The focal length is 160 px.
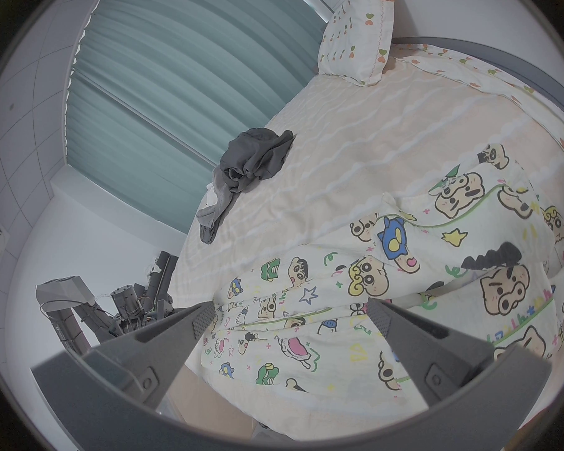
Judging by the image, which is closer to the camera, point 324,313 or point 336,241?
point 324,313

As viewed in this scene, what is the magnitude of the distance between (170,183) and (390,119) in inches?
89.64

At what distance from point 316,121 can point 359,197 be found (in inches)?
14.32

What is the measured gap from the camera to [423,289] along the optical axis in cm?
10.2

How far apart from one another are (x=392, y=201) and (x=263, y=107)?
4.831 feet

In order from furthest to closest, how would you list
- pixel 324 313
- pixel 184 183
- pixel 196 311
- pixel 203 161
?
pixel 184 183
pixel 203 161
pixel 324 313
pixel 196 311

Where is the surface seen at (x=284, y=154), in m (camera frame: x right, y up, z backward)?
(0.006, 0.219, -0.477)

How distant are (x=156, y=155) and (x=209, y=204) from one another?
149.0 cm

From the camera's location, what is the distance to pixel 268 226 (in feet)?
1.203

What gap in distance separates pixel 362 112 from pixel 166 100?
1.716m

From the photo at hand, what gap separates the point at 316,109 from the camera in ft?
1.620

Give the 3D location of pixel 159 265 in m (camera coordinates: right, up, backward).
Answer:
(-1.915, -0.625, -2.154)

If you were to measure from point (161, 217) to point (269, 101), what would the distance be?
7.725ft

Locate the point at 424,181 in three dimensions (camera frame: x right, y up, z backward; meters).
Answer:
(0.176, 0.054, -0.154)

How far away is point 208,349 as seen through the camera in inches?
11.68

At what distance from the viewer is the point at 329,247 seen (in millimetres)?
207

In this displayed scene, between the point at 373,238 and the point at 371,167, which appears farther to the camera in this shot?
the point at 371,167

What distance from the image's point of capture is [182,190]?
6.234 feet

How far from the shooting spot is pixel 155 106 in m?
1.080

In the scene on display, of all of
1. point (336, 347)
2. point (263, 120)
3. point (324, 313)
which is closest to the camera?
point (336, 347)

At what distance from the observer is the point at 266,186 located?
0.491 meters

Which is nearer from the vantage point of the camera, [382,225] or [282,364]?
[382,225]

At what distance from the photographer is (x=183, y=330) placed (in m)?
0.061
